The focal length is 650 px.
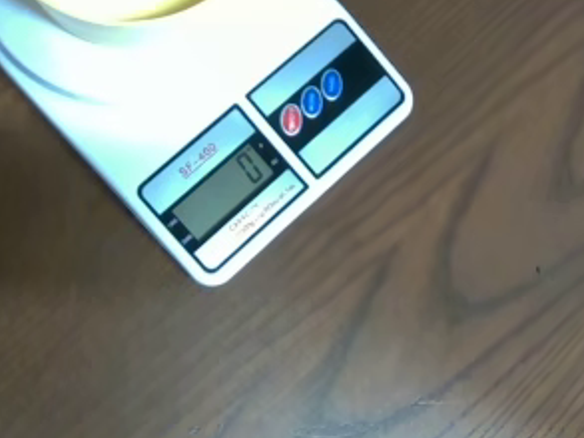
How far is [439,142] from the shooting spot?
0.369m

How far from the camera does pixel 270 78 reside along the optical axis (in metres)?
0.335

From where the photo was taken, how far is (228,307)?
0.325m

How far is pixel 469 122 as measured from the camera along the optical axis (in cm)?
37.5

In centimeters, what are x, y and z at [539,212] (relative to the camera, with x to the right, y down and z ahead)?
(13.4, -0.3, 37.1)

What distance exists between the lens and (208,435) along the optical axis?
30.9 cm

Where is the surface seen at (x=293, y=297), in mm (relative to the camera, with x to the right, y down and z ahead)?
(0, 41, 333)

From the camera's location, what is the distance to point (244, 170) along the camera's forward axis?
32.4 centimetres

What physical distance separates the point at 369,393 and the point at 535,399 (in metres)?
0.089

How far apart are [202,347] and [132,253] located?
0.059m

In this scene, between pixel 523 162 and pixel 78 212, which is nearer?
pixel 78 212

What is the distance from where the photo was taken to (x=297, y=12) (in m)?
0.345

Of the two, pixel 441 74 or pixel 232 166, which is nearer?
pixel 232 166

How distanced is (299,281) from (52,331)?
0.416 ft

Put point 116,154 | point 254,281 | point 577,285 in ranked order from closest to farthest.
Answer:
point 116,154 → point 254,281 → point 577,285

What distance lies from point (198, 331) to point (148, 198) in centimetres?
7.1

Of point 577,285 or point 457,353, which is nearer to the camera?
point 457,353

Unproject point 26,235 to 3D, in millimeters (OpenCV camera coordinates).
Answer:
(-133, 8, 314)

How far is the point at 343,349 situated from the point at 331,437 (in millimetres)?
44

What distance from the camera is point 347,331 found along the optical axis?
33.4cm

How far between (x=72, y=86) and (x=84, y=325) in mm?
115

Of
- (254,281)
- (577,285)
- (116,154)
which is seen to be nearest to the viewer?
(116,154)

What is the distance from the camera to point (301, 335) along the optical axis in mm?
329
